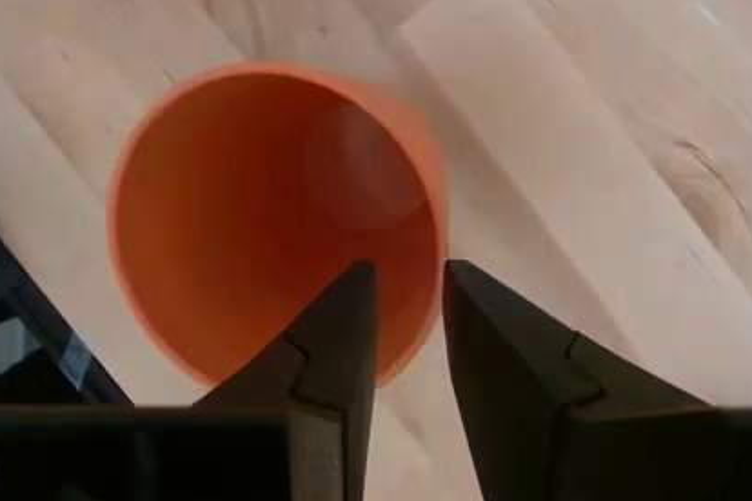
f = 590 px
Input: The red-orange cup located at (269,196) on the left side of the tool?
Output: yes
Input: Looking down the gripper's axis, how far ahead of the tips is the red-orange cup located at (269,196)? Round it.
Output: Approx. 3 in.
